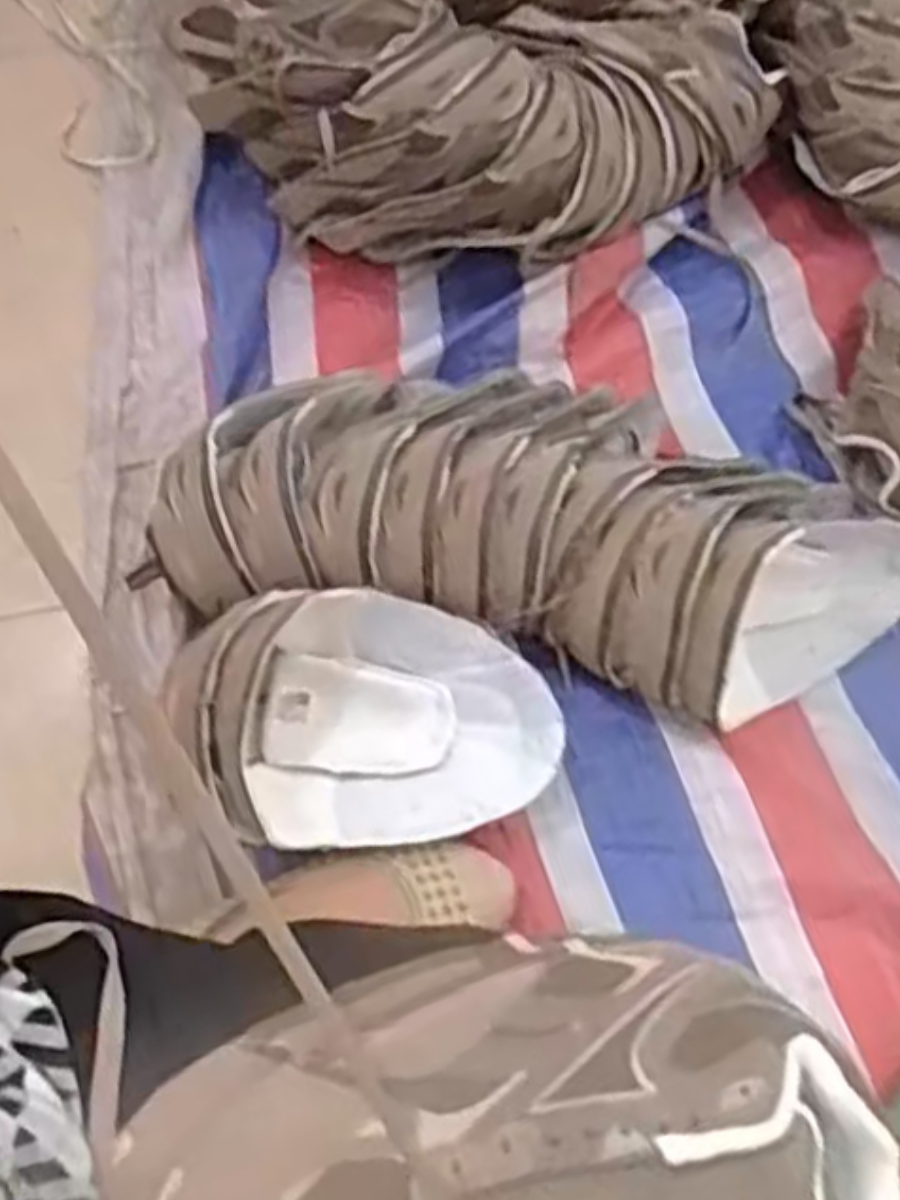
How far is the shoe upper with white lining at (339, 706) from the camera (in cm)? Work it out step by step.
Opposite edges: (174, 731), (559, 706)
Physical size: about 26.2 cm
Size in pixels = sqrt((559 - 174)^2 + (731 - 706)^2) = 386 px
Focal length: about 1160 px
Depth = focal length * physical size / size in pixels = 1160 * 26.2 / 386 = 78.7 cm
